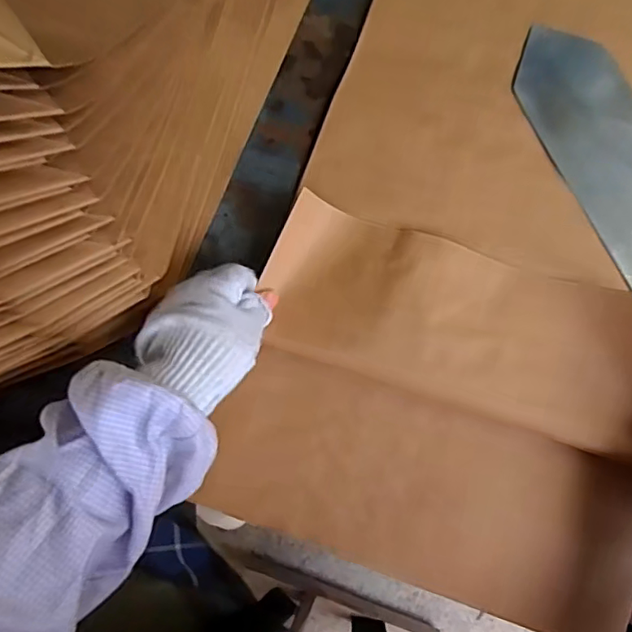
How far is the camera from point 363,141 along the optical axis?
1.557ft

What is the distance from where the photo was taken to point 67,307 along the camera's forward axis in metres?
0.395

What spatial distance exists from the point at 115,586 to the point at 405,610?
588 millimetres

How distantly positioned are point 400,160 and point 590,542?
0.349 m

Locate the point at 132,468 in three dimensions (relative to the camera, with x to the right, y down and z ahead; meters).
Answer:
(-0.106, 0.094, 0.327)

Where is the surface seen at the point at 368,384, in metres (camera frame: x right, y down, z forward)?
(0.044, 0.056, 0.413)

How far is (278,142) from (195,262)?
128mm

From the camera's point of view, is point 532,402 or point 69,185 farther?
point 532,402

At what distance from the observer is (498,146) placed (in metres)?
0.457

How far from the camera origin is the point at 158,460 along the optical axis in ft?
1.110

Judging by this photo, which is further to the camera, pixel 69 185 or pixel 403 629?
pixel 403 629

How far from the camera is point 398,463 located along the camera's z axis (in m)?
0.403

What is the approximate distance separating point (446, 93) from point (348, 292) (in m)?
0.201

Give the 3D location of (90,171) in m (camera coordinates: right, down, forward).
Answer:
(-0.131, -0.083, 0.354)

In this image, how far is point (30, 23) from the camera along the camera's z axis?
35.9 cm

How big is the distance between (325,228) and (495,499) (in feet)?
0.836

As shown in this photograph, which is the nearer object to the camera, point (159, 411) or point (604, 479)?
point (159, 411)

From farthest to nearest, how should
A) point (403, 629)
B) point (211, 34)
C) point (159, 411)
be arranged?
point (403, 629)
point (211, 34)
point (159, 411)

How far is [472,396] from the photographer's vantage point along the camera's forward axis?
39.8 cm

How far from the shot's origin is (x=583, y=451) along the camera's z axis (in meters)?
0.377

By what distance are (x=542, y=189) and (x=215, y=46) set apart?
0.969 feet

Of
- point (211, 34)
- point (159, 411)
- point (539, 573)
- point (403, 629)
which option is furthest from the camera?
point (403, 629)

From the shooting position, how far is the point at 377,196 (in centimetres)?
45.7
